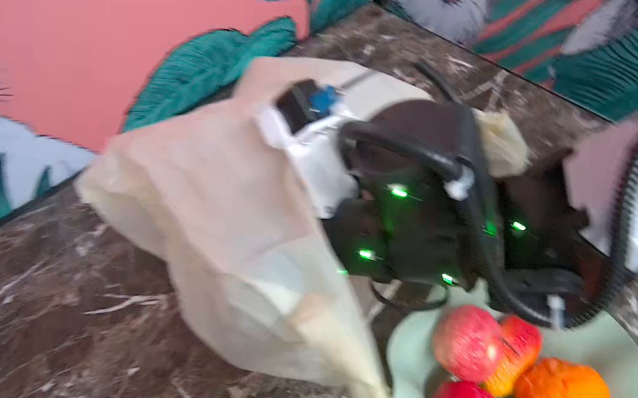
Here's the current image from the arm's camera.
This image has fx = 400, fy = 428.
Input: Do you think the spot at pixel x=220, y=27 or the spot at pixel x=50, y=362 is closer to the camera?
Output: the spot at pixel x=50, y=362
Input: Now determine: the spot at pixel x=58, y=385 or the spot at pixel x=553, y=182, which is farther from the camera?
Output: the spot at pixel x=58, y=385
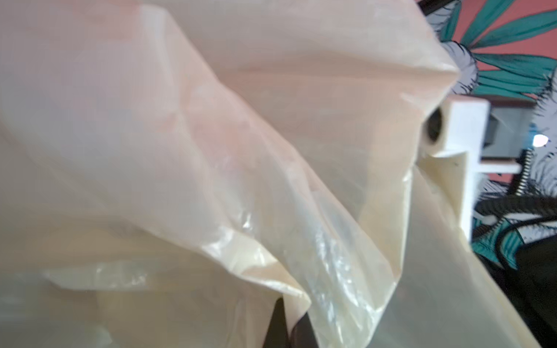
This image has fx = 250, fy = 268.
Input: Do you think the spot at pixel x=297, y=332 or the spot at pixel x=524, y=79 is closer to the camera?
Output: the spot at pixel x=297, y=332
Input: Now determine: the spot at pixel x=367, y=333 or the spot at pixel x=475, y=0, which is farther from the camera?
Output: the spot at pixel x=475, y=0
